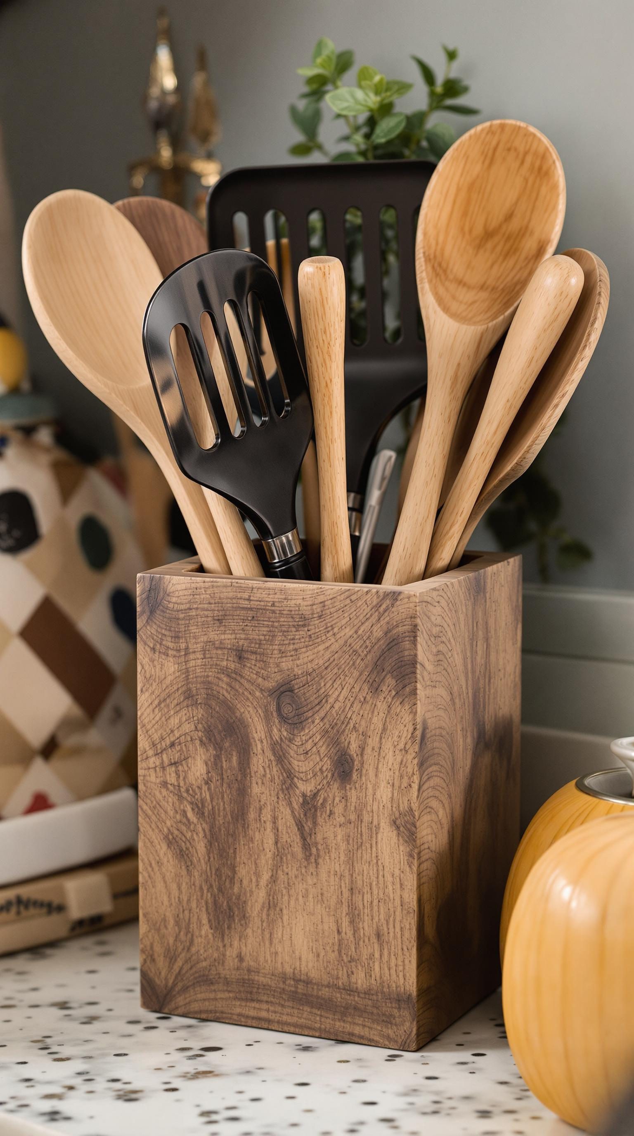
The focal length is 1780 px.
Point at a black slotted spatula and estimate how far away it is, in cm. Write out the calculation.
Pixel: (254, 444)
Endpoints: (198, 258), (287, 578)
Size in pixels = sqrt((287 - 198)^2 + (578 - 258)^2) = 332 px
Physical size: about 11.9 cm
Distance from the camera = focal length * physical size / size in pixels = 1780 * 11.9 / 332 = 63.8 cm
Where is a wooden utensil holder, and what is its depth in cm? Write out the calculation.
Pixel: (326, 796)
Endpoints: (309, 1032), (340, 585)
Size in pixels = sqrt((340 - 309)^2 + (1032 - 585)^2) = 448 px
Physical size: about 16.1 cm
Distance from the camera = focal length * physical size / size in pixels = 1780 * 16.1 / 448 = 64.0 cm
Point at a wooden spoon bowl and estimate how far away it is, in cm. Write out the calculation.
Pixel: (108, 326)
Endpoints: (53, 193), (217, 571)
Size in pixels = sqrt((217 - 53)^2 + (571 - 193)^2) = 412 px
Physical size: about 15.8 cm
Distance from the camera = focal length * physical size / size in pixels = 1780 * 15.8 / 412 = 68.3 cm
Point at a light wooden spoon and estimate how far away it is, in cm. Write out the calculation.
Pixel: (471, 291)
Endpoints: (393, 584), (512, 124)
Size in pixels = sqrt((512 - 393)^2 + (584 - 124)^2) = 475 px
Physical size: about 18.0 cm
Distance from the camera = focal length * physical size / size in pixels = 1780 * 18.0 / 475 = 67.5 cm
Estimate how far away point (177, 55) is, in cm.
84.7
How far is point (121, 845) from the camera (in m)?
0.767
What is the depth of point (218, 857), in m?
0.655
